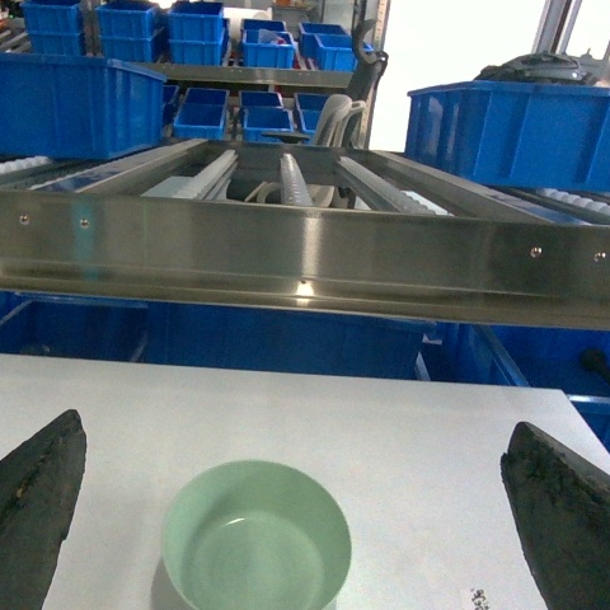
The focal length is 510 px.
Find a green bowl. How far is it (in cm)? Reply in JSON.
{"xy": [256, 538], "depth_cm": 37.1}
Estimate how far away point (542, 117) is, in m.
0.876
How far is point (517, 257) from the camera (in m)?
0.477
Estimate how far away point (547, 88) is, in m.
0.849
